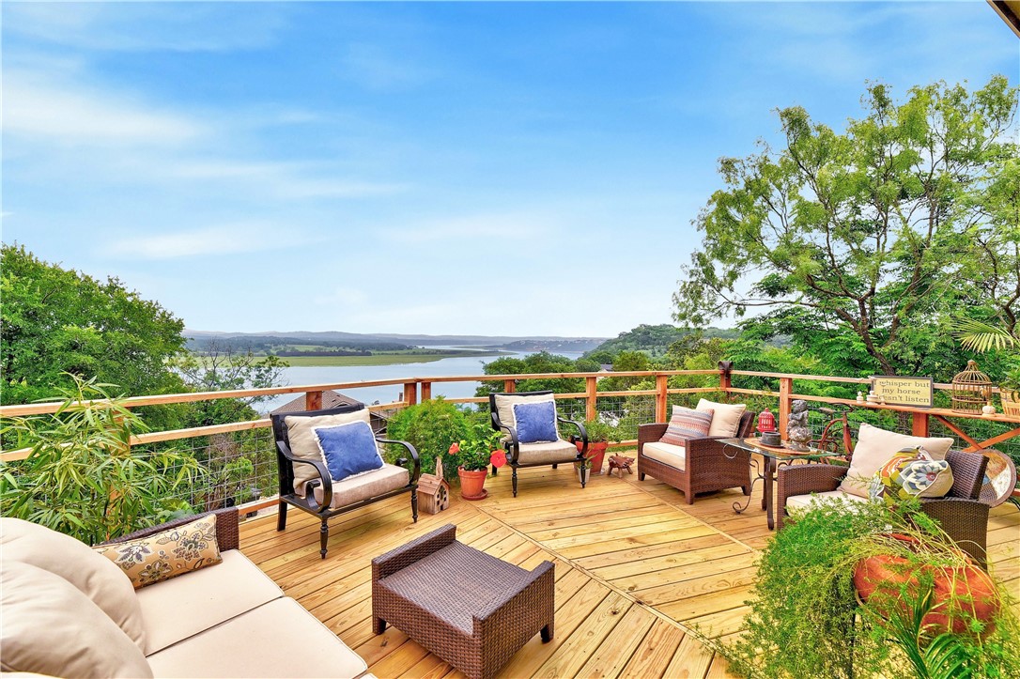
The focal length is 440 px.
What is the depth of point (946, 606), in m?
1.028
